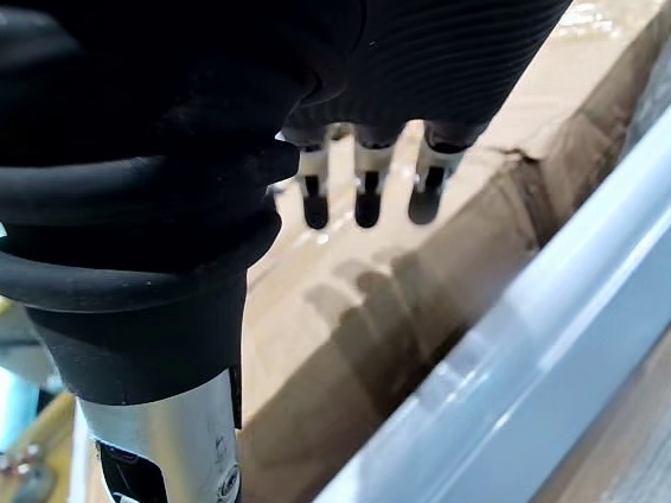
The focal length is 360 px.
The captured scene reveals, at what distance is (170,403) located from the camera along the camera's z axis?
67 mm

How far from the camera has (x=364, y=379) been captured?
0.684 feet

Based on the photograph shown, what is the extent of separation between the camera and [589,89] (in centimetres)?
24.0

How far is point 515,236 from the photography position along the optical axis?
23.7 centimetres

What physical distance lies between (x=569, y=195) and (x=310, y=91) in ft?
0.776

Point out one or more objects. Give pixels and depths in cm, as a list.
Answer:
- cardboard box (366, 323): 20.7 cm

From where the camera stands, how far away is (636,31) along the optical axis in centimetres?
25.5

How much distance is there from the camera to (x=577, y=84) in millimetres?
243

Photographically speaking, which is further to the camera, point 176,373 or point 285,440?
point 285,440

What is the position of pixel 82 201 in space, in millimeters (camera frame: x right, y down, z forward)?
(-36, -7, 50)

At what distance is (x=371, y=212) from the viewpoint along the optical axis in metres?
0.153

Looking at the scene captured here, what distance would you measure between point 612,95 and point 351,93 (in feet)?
0.831

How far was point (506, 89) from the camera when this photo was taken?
3.33 inches

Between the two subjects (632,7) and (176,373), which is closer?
(176,373)

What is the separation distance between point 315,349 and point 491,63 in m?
0.159

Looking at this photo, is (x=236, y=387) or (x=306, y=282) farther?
(x=306, y=282)

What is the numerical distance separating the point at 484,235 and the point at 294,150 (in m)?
0.186

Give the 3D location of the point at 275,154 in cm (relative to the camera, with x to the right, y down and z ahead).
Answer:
(-1.1, -1.8, 6.6)
